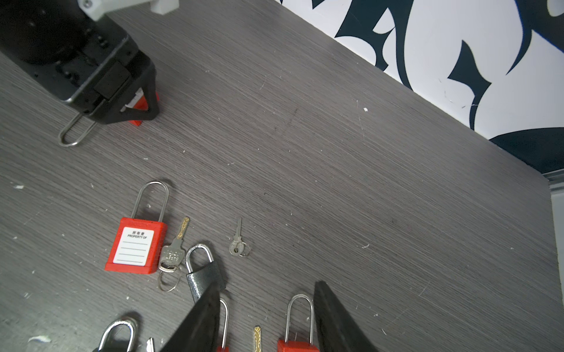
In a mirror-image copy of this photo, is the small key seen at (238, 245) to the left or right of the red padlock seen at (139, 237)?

left

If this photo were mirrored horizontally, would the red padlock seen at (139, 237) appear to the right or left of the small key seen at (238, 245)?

right

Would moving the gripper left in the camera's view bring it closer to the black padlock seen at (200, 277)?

yes

